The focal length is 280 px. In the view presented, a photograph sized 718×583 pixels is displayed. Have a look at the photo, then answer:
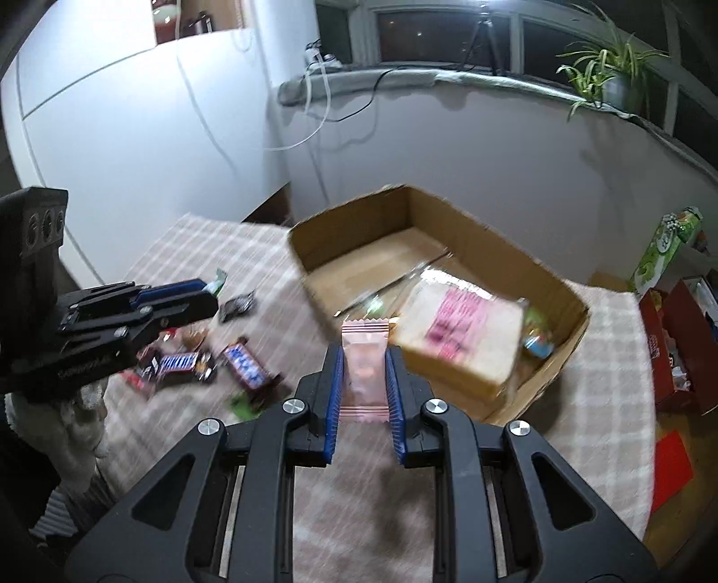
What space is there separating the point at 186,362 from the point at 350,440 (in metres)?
0.174

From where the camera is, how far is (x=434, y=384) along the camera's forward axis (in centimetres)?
20.2

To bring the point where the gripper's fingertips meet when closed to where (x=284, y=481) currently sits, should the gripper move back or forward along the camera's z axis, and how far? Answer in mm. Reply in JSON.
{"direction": "back", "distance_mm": 79}

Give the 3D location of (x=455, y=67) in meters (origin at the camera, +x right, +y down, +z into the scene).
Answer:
(0.443, -1.008, 0.938)

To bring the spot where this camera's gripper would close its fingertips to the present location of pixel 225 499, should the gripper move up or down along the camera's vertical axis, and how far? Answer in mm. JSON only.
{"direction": "down", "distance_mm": 22}

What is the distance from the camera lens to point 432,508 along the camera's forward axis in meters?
0.140

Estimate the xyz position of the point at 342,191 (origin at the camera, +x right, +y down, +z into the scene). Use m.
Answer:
(-0.054, -0.269, 0.777)

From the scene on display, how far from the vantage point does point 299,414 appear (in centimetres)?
7.4

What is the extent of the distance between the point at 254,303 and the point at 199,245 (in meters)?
0.197

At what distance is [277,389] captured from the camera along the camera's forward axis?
0.733ft

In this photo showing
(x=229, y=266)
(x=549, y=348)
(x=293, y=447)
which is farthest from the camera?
(x=229, y=266)

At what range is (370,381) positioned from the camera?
11.5 cm

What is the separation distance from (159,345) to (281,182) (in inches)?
26.56

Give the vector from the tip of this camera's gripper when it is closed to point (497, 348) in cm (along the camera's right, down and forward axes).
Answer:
(10.1, 1.2, 5.5)

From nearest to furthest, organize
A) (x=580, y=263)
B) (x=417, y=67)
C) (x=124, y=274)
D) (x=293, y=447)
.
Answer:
1. (x=293, y=447)
2. (x=124, y=274)
3. (x=580, y=263)
4. (x=417, y=67)

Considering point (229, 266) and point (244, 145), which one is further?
point (244, 145)

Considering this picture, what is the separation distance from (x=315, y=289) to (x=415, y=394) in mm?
220

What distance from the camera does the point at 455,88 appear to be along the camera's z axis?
456mm

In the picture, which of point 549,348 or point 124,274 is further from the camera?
point 124,274

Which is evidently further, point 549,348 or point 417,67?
point 417,67

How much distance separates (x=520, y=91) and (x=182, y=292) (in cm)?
65.2

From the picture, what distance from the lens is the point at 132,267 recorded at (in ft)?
1.274

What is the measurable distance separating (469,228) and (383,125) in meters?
0.458

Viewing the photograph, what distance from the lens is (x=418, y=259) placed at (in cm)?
30.7

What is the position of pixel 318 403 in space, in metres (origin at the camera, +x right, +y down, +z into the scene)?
(-0.013, 0.038, 0.082)

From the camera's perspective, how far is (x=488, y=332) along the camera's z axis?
192mm

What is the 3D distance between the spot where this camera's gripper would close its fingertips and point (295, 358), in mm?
135
